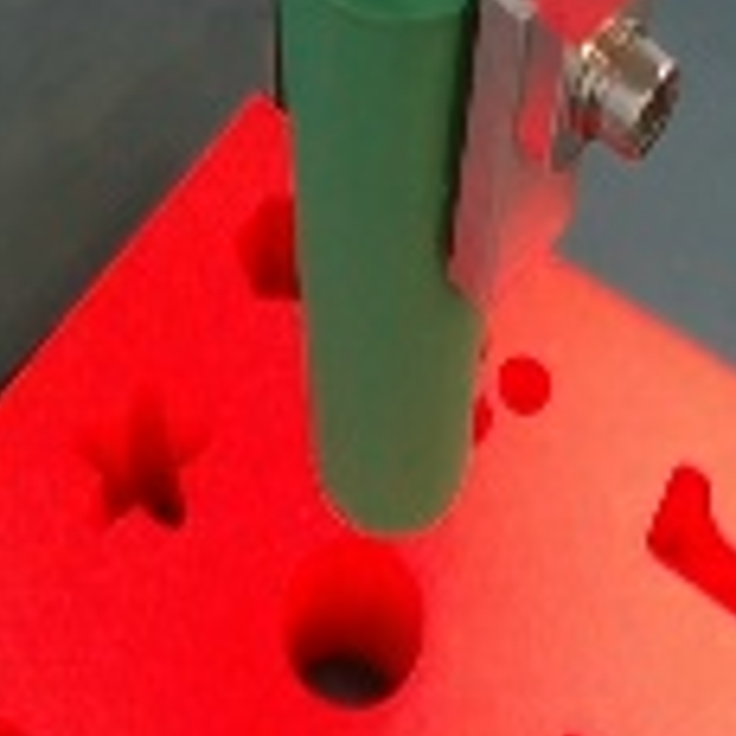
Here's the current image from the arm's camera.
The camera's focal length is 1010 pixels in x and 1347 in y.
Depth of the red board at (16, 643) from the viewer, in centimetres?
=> about 24.0 cm
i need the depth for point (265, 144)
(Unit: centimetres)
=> about 32.6 cm
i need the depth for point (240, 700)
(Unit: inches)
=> about 9.3 in
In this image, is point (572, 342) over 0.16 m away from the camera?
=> yes
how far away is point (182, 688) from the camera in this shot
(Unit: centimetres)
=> about 23.7 cm
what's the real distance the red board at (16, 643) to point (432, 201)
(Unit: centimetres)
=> about 15.7 cm
